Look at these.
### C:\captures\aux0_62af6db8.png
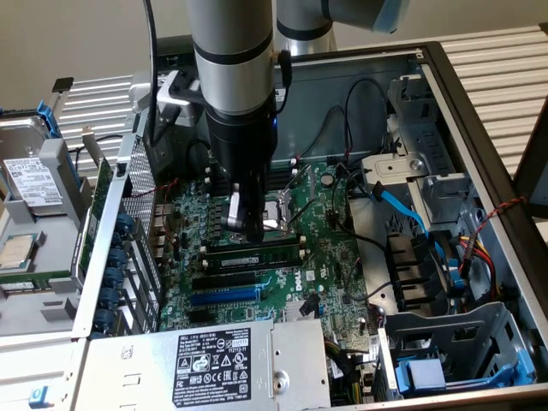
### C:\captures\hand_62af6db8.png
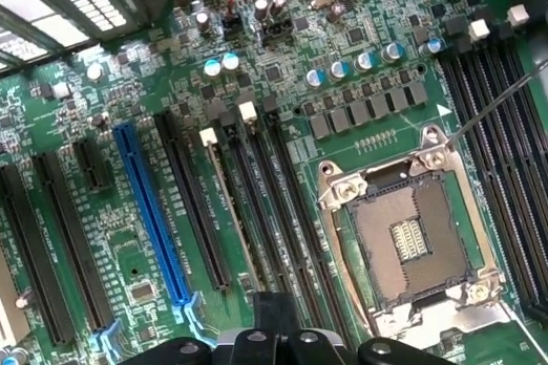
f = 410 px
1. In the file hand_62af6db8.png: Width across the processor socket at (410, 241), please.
Best guess: 3.1 inches.
